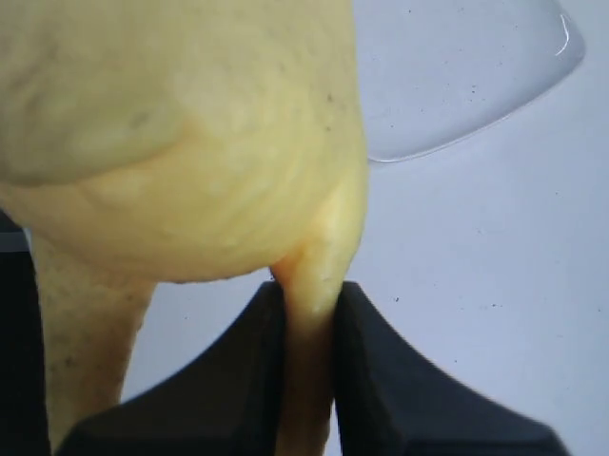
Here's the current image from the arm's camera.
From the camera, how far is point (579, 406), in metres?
0.351
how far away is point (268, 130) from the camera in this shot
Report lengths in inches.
3.3
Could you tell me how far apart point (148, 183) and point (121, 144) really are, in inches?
0.3
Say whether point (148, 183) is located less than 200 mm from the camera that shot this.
Yep
